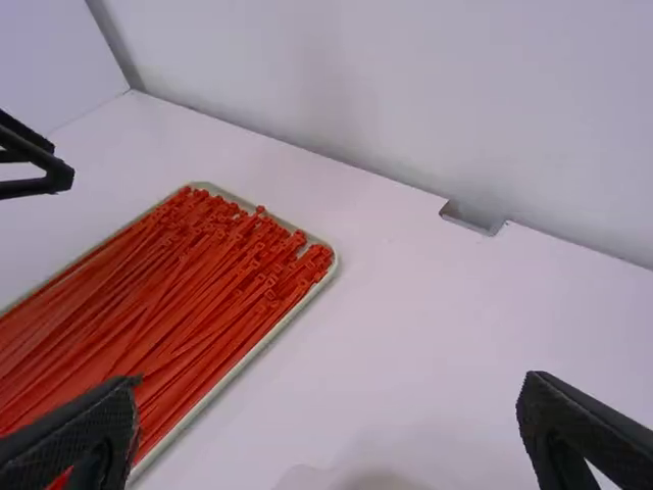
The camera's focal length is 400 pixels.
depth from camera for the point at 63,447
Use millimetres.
about 70 mm
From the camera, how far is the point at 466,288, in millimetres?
about 369 mm
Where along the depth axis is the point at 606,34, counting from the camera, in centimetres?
about 28.5 cm
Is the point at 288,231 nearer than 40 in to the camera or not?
yes
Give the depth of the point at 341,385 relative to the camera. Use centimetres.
about 32.1 cm
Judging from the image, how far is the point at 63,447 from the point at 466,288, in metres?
about 0.346 m
